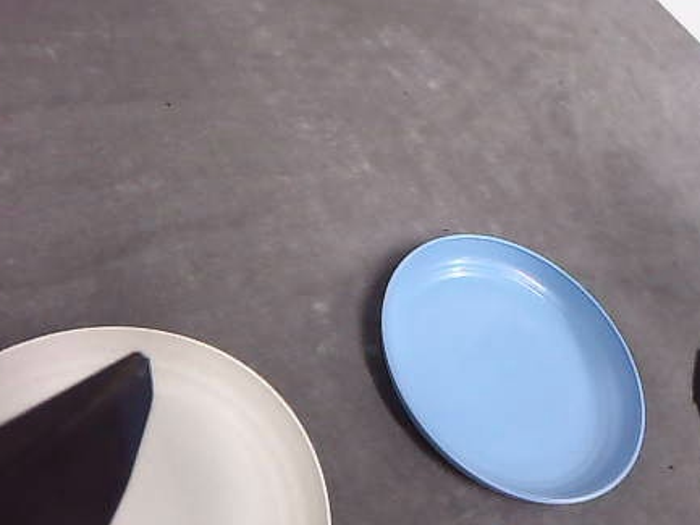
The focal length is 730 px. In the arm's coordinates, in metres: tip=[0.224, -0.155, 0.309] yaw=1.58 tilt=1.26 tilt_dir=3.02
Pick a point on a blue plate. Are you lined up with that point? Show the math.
Blue plate: at (511, 361)
Spot straight below the gripper: below the image
Offset right in the image ≈ 0.174 m
Offset up in the image ≈ 0.245 m
Image right, in the arm's axes = (cos(yaw), sin(yaw)) = (cos(1.58), sin(1.58)) = (-0.009, 1.000)
Image up, in the arm's axes = (-sin(yaw), cos(yaw)) = (-1.000, -0.009)
Move = offset right × image right + offset up × image up = 0.174 × (-0.009, 1.000) + 0.245 × (-1.000, -0.009) = (-0.247, 0.172) m
Goal = tip + move = (0.224, -0.155) + (-0.247, 0.172) = (-0.023, 0.017) m
Length of the move = √((-0.247)² + 0.172²) = 0.301 m
Lined up (within 0.02 m)? 0.301 ≥ 0.02, so no
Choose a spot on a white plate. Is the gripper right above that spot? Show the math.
White plate: at (228, 485)
Spot straight below the gripper: below the image
Offset right in the image ≈ 0.001 m
Offset up in the image ≈ 0.122 m
Image right, in the arm's axes = (cos(yaw), sin(yaw)) = (cos(1.58), sin(1.58)) = (-0.009, 1.000)
Image up, in the arm's axes = (-sin(yaw), cos(yaw)) = (-1.000, -0.009)
Move = offset right × image right + offset up × image up = 0.001 × (-0.009, 1.000) + 0.122 × (-1.000, -0.009) = (-0.122, 0.000) m
Goal = tip + move = (0.224, -0.155) + (-0.122, 0.000) = (0.102, -0.155) m
Length of the move = √((-0.122)² + 0.000²) = 0.122 m
Lined up (within 0.02 m)? 0.122 ≥ 0.02, so no
